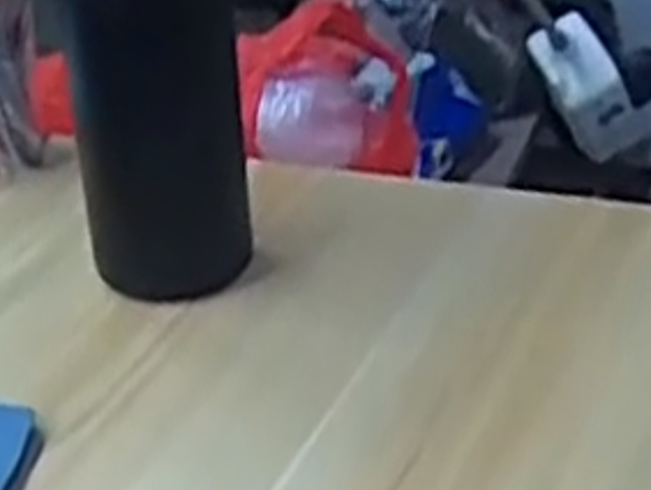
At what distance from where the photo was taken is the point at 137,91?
2.461 feet

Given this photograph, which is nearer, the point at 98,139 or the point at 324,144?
the point at 98,139

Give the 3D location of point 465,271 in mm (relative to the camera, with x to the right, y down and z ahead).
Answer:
(76, 15, 877)

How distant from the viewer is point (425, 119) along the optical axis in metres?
1.262

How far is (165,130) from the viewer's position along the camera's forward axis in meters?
0.762

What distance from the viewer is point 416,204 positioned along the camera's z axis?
0.874 meters

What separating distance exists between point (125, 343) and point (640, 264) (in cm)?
27.5

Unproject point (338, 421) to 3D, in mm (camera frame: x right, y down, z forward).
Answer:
(5, 74, 670)

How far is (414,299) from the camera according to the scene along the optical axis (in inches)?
35.16

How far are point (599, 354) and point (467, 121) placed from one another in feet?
1.651

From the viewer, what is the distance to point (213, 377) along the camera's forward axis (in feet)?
2.492

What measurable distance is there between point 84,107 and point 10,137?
0.538ft

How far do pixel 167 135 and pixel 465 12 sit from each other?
0.296 m

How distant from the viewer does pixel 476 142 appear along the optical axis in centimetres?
137.9

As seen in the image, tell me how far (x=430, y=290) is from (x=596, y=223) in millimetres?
101

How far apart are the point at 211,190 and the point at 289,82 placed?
0.269m

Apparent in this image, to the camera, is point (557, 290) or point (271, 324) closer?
point (271, 324)

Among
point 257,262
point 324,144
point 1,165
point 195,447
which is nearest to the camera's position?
point 195,447

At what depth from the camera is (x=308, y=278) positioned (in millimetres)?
815

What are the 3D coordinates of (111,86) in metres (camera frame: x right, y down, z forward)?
(-0.101, -0.075, 0.751)

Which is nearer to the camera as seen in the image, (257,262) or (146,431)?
(146,431)

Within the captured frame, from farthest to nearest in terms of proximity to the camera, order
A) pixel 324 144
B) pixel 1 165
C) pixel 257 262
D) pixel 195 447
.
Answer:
pixel 324 144, pixel 1 165, pixel 257 262, pixel 195 447

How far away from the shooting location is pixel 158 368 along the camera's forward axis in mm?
758
